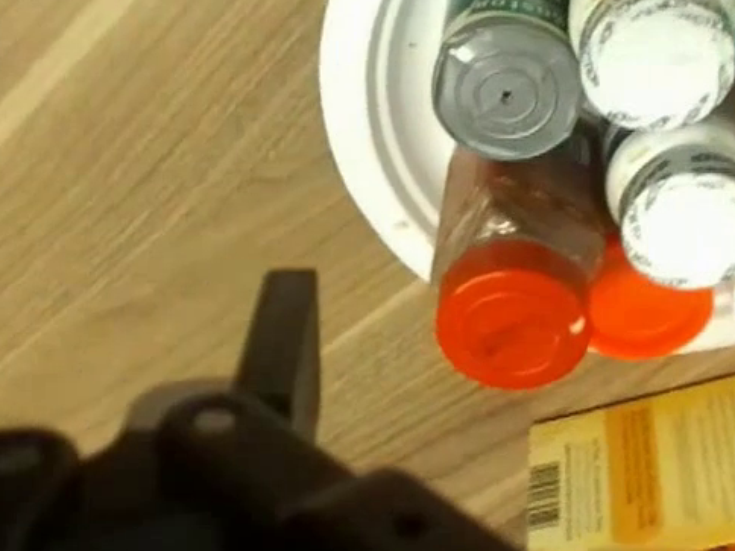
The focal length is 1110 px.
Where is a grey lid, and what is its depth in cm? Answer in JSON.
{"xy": [509, 76], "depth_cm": 31.1}
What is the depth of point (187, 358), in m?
0.484
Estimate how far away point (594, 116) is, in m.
0.372
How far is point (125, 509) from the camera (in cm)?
11.0
